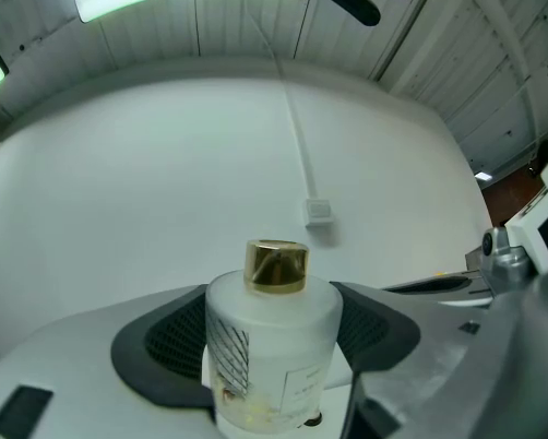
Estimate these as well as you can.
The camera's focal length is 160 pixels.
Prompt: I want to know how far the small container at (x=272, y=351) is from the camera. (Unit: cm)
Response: About 5.6 cm from the camera.

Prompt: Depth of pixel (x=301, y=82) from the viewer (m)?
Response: It's roughly 0.830 m from the lens.

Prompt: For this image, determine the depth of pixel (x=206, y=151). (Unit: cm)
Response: Roughly 56.8 cm.

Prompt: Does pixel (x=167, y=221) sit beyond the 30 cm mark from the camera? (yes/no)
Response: yes

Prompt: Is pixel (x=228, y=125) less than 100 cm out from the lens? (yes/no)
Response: yes

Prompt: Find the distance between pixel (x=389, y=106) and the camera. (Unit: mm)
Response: Roughly 956 mm.

